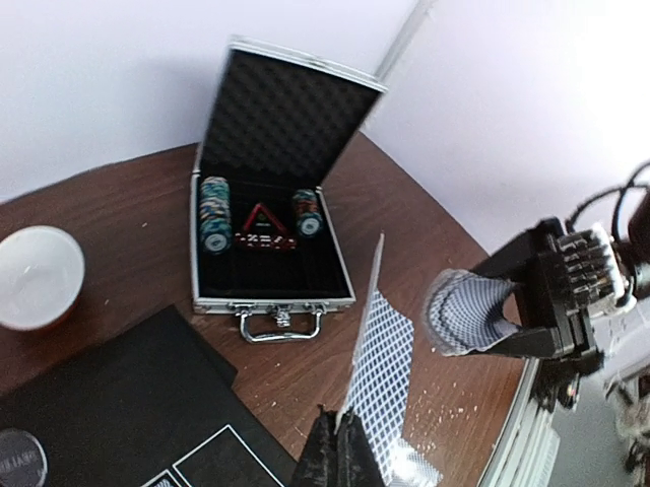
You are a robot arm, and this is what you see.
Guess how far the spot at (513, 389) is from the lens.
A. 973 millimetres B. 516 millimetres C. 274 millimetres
B
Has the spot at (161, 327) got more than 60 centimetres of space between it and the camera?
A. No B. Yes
A
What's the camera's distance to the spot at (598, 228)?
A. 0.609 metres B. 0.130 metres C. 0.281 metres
B
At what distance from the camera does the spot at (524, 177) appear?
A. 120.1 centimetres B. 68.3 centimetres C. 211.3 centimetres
B
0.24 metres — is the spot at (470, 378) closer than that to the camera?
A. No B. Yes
A
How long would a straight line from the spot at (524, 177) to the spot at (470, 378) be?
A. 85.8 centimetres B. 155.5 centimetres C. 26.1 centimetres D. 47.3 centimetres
D
